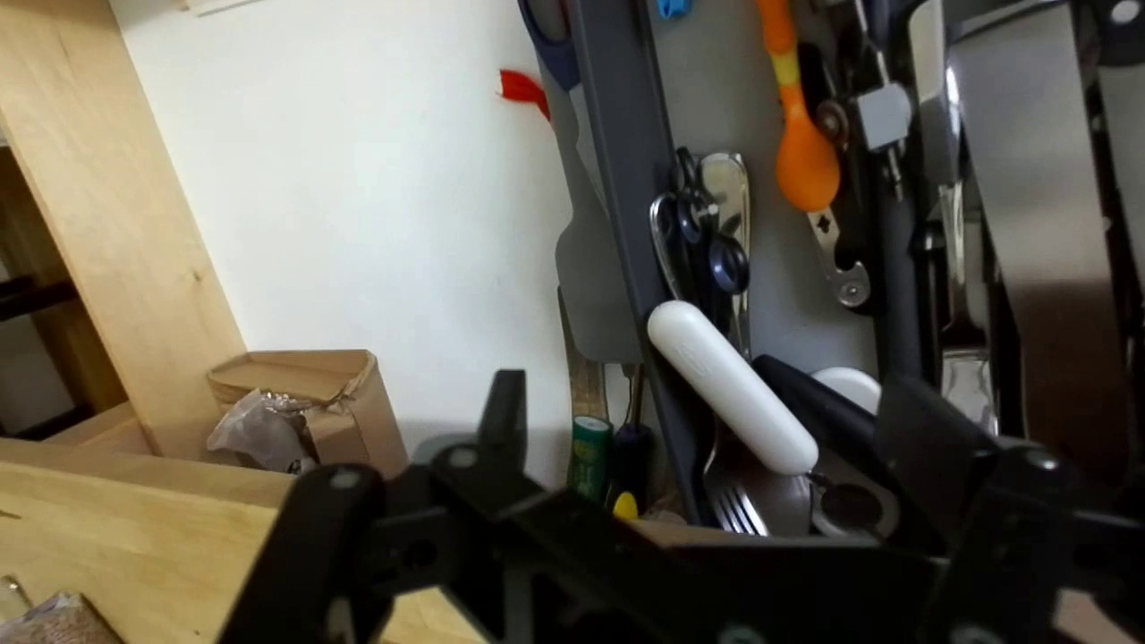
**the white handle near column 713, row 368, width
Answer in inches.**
1.0 inches

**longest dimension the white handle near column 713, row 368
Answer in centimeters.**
10.9 centimeters

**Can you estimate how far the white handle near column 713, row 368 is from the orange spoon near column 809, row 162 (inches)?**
4.0 inches

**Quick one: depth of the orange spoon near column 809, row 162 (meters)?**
0.268 meters

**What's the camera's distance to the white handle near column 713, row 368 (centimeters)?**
30.9 centimeters

